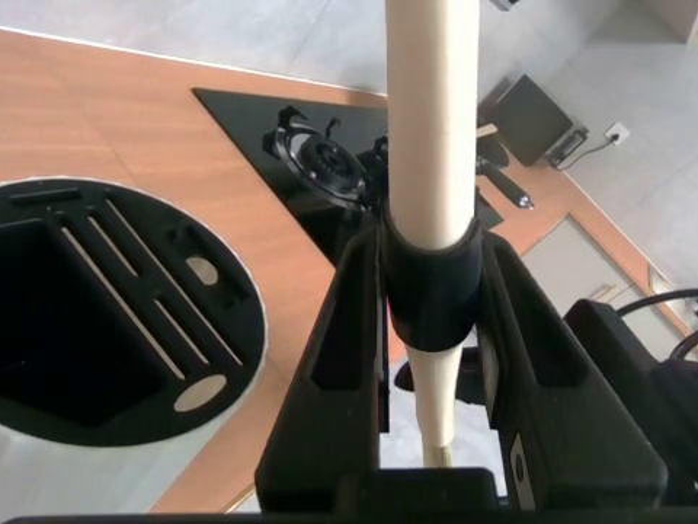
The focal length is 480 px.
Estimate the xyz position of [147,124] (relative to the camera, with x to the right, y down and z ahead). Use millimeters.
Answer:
(-259, -178, 635)

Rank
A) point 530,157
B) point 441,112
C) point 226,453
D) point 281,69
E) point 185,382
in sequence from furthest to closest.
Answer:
point 530,157 > point 281,69 > point 226,453 > point 185,382 > point 441,112

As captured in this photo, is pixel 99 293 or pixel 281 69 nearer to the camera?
pixel 99 293

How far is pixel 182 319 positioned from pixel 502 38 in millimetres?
1427

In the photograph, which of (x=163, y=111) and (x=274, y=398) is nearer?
(x=274, y=398)

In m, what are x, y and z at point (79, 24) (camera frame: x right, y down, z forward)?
(-0.356, -0.315, 0.655)

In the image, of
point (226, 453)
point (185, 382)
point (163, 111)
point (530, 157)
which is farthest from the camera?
point (530, 157)

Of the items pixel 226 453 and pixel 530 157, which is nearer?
pixel 226 453

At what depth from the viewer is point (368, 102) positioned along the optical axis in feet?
3.780

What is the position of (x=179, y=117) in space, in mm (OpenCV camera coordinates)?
(-237, -204, 688)

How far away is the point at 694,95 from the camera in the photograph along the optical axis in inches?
61.19

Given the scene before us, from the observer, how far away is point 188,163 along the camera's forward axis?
0.636m

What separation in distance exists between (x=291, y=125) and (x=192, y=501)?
0.610 metres

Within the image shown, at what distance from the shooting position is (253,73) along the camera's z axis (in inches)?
35.97

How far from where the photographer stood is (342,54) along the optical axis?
101.4 cm

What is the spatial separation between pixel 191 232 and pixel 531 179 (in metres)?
1.442

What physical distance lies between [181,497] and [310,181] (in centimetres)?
52.3

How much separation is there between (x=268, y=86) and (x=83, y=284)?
0.790 meters

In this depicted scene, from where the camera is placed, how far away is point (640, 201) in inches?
64.73

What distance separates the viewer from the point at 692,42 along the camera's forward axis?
1544mm

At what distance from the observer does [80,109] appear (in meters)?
0.573

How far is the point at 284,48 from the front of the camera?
0.910 m

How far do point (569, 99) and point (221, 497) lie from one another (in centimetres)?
189.4
